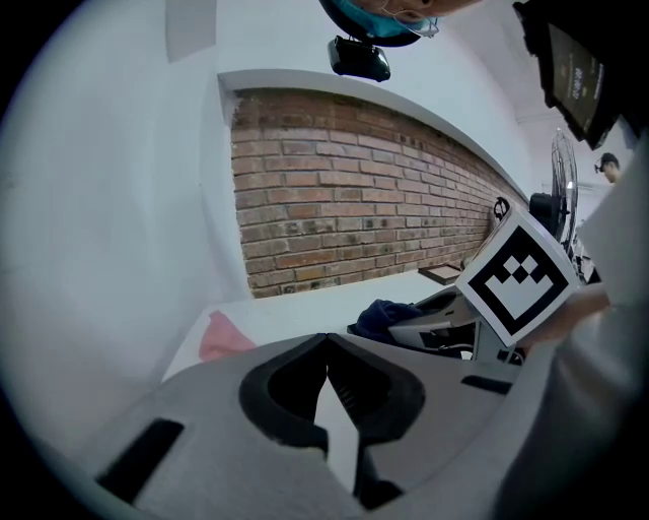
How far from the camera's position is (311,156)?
1.622ft

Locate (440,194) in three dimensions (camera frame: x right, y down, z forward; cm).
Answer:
(66.4, -37.7, 72.5)

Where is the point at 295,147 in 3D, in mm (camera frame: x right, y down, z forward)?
(-108, -399, 469)

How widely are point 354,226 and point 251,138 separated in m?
0.507

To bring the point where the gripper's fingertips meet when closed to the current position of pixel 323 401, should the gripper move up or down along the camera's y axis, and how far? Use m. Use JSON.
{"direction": "down", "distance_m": 0.106}

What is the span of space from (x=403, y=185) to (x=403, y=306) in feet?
2.190

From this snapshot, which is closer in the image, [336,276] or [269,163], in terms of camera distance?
[269,163]

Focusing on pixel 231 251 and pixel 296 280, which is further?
pixel 296 280

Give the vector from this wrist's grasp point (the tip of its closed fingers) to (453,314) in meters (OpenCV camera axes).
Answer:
(0.111, -0.002, 0.004)

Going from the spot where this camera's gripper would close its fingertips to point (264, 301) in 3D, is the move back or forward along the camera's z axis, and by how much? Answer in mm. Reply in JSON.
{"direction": "forward", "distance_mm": 237}

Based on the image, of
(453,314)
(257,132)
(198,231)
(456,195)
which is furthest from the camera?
(456,195)

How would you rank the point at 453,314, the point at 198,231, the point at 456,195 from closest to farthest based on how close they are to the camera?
the point at 453,314 → the point at 198,231 → the point at 456,195

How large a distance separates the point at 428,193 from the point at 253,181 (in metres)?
0.836

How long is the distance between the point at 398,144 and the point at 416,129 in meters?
0.194

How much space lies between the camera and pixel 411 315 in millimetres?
169

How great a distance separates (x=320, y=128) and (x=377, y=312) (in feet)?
2.095

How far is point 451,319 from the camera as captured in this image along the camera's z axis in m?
0.109

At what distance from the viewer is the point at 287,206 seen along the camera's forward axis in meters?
0.514

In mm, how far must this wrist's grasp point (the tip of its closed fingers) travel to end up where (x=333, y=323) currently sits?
170

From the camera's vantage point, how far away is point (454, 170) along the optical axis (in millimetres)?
729

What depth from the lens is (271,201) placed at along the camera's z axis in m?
0.493

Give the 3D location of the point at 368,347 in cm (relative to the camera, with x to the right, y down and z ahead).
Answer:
(2.5, 5.2, 8.1)

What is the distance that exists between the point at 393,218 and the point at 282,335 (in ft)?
2.152

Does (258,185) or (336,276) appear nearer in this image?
(258,185)

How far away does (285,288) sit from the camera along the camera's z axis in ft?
1.920

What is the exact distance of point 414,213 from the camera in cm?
69.1

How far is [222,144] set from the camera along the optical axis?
0.357 m
